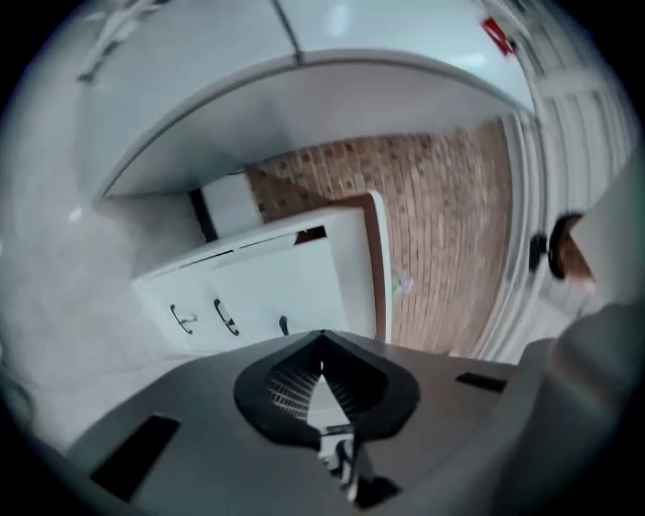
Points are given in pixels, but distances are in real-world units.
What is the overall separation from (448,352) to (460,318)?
581 mm

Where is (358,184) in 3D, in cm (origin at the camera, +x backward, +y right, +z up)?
(-75.9, 19.0, 38.4)

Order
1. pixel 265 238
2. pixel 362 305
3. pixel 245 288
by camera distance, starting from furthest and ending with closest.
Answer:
pixel 362 305
pixel 265 238
pixel 245 288

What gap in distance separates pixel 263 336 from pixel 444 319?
1.626m

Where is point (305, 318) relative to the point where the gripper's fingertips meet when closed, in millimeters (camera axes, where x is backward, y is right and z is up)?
(-105, -33, -39)

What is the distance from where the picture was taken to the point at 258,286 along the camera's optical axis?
19.4 cm

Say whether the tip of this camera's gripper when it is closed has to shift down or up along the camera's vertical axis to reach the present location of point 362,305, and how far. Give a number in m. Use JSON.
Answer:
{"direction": "down", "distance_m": 0.062}

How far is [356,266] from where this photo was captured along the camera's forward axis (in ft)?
1.006

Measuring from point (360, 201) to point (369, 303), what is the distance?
229 millimetres

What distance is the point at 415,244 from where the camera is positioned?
0.892 meters

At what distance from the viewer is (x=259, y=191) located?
0.740m

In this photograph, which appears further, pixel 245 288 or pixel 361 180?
pixel 361 180

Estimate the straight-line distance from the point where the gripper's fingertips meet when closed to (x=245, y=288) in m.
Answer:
0.142

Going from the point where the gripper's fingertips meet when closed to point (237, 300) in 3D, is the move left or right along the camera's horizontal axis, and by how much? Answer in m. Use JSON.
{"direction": "left", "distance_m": 0.131}

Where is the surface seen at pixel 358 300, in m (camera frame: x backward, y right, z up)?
(-0.335, 0.081, -0.101)

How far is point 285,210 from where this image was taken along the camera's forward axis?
0.782m

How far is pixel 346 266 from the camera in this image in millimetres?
306

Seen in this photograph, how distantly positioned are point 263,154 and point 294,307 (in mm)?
676

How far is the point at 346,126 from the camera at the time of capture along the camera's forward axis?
0.477 m

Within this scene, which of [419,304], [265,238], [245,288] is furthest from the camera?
[419,304]

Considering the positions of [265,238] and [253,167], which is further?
[253,167]

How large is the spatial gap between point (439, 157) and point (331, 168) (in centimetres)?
70.8

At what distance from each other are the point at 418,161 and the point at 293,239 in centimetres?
92.5

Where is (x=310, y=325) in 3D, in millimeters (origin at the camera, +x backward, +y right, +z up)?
(-219, -18, -104)

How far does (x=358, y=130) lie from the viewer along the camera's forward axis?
0.538 meters

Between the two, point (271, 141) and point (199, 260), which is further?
point (271, 141)

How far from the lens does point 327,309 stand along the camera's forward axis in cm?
21.3
